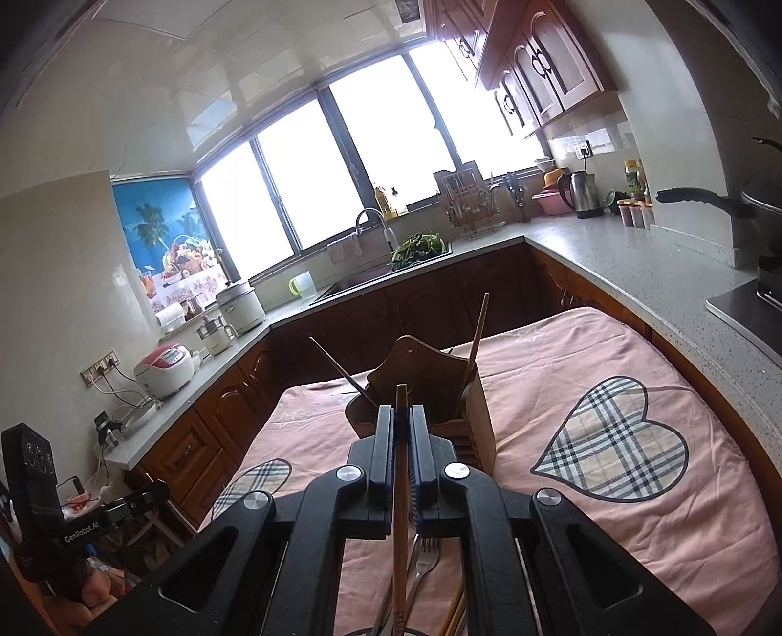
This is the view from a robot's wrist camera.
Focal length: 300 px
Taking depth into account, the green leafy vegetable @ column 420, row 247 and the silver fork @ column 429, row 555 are 58in apart.
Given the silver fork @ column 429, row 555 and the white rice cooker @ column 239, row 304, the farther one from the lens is the white rice cooker.
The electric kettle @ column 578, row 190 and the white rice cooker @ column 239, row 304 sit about 77in from each other.
